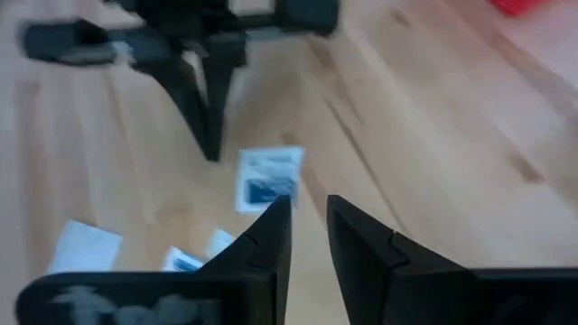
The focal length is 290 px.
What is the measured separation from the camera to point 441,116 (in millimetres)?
202

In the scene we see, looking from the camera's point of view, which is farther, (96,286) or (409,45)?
(409,45)

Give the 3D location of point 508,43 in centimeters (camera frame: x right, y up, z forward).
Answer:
(15.6, 8.3, 20.5)

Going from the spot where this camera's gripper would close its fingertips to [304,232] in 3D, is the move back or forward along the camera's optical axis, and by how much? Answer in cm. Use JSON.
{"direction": "forward", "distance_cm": 9.4}

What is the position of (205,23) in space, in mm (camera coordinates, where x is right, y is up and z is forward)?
(-49, 84, 177)

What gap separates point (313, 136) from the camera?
0.223 m

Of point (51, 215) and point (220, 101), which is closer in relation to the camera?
point (220, 101)

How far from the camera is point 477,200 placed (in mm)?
181

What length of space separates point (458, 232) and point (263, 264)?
6.38 inches

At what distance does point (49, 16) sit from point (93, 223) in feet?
0.970

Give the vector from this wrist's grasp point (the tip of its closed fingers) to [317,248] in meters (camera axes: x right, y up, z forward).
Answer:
(0.010, -0.040, 0.088)

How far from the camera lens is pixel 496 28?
0.691 ft

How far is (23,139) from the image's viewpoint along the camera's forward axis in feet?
1.016

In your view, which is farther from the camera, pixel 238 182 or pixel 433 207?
pixel 238 182

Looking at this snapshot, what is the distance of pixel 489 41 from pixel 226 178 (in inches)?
8.60

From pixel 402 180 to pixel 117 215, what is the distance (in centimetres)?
22.9

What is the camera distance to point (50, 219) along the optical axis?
0.874 feet

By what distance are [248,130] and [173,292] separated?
0.687 feet

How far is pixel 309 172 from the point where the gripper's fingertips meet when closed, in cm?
10.7

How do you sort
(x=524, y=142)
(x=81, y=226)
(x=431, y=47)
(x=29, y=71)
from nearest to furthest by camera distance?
(x=524, y=142)
(x=431, y=47)
(x=81, y=226)
(x=29, y=71)

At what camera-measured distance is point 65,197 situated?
0.270 m

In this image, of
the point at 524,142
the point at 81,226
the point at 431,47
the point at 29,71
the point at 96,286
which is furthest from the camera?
the point at 29,71

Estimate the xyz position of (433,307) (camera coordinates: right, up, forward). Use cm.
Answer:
(2.4, -2.4, 4.8)

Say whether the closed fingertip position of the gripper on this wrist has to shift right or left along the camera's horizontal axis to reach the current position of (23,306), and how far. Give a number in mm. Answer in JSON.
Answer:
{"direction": "left", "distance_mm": 43}

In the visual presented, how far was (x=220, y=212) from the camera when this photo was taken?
22.4 centimetres

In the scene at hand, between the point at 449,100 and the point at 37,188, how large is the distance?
370mm

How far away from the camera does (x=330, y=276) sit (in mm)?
190
